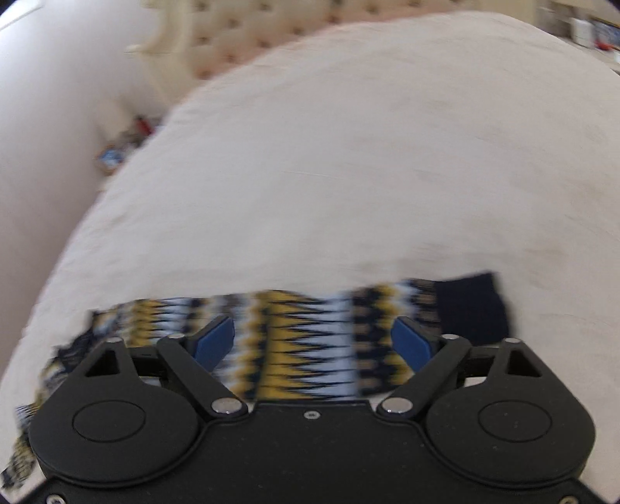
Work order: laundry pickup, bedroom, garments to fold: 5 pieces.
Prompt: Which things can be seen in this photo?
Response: A black gripper with blue pads, a patterned knitted garment, a bed with a pale cover, a tufted headboard and some blurry items beside the bed are in view.

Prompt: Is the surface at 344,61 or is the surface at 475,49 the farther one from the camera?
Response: The surface at 344,61

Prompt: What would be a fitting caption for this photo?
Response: Gripper approaching clothing on a bed

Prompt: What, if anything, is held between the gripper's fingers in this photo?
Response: The gripper doesn't appear to be holding anything, though a piece of fabric lies just beyond its open fingers.

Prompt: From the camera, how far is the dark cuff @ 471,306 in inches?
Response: 7.9 in

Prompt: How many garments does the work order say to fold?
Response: The work order says to fold 5 pieces.

